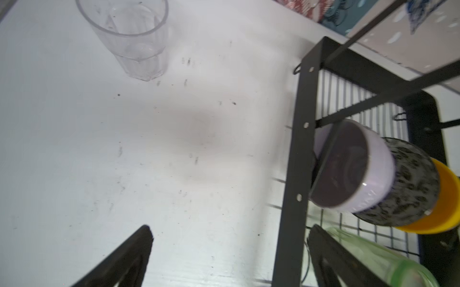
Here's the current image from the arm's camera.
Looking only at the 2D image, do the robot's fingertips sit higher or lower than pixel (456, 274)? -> higher
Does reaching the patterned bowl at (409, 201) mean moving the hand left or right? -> right
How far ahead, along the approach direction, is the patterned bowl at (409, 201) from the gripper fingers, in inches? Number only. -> 3.9
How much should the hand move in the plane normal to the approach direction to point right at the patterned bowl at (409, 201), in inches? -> 9.9 to the right / 3.3 down
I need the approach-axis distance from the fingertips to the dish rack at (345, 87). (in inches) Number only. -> 11.3
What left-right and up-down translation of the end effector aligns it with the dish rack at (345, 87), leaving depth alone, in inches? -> 9.8 to the right / 1.1 up
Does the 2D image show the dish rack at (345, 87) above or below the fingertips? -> above
